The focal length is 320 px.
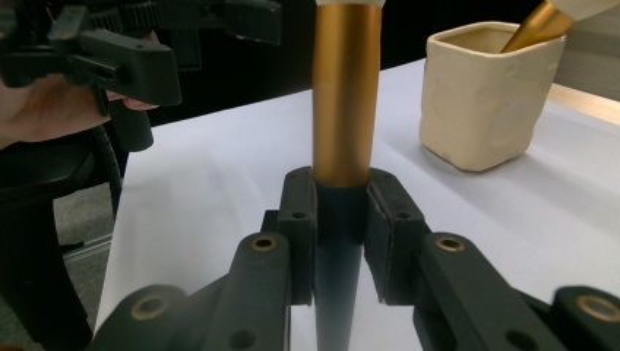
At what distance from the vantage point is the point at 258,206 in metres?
0.290

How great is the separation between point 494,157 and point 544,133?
9.6cm

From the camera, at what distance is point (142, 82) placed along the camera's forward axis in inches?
4.79

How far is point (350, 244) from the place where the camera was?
8.7cm

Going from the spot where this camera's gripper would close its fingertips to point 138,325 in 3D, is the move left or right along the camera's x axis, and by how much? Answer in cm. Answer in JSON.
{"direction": "left", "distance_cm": 3.6}

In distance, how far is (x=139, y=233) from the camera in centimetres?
28.2

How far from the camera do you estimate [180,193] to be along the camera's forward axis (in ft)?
1.061

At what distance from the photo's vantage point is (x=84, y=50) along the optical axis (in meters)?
0.129

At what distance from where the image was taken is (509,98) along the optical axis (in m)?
0.243

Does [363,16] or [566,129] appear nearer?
[363,16]

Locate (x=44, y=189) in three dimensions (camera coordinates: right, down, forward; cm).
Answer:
(-25.5, 1.4, 30.3)

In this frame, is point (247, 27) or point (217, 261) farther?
point (217, 261)

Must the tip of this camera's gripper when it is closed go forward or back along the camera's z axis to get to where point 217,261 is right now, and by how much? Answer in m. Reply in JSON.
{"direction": "forward", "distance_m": 0.132}

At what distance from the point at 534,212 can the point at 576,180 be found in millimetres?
61

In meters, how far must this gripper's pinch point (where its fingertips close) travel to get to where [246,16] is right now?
0.148

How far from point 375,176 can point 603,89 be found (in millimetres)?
1623

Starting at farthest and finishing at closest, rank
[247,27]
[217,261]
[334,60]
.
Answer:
[217,261]
[247,27]
[334,60]

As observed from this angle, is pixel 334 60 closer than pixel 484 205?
Yes

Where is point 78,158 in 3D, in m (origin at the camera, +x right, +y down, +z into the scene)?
(-0.245, -0.017, 0.334)

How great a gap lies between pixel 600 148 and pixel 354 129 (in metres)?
0.345

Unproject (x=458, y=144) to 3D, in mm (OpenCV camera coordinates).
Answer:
(131, -27, 278)

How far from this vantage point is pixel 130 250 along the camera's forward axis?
266mm

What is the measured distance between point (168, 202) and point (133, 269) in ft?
0.265

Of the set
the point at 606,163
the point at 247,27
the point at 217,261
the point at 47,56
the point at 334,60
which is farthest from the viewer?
the point at 606,163

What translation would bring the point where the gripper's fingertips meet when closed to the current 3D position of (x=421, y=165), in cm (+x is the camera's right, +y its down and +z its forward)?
(10.0, -1.5, 19.6)

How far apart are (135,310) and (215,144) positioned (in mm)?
361

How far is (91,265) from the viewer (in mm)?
1269
